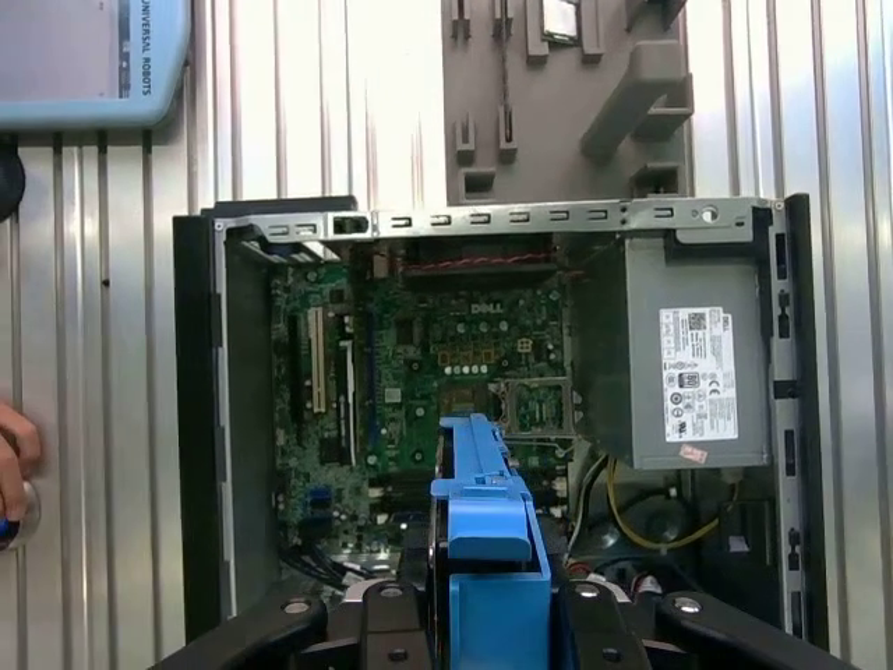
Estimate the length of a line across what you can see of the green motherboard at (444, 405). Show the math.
Physical size ≈ 24.6 cm
Edges: (276, 410), (574, 402)
Size in the image = sqrt((574 - 276)^2 + (410 - 402)^2) = 298 px
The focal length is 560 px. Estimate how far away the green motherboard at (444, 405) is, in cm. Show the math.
Distance from the camera = focal length * physical size / size in the image = 560 * 24.6 / 298 = 46.2 cm
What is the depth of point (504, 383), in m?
0.460
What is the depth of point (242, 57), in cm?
48.8
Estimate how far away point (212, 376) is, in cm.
30.9
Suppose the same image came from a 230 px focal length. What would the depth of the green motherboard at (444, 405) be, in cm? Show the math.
Distance from the camera = focal length * physical size / size in the image = 230 * 24.6 / 298 = 19.0 cm
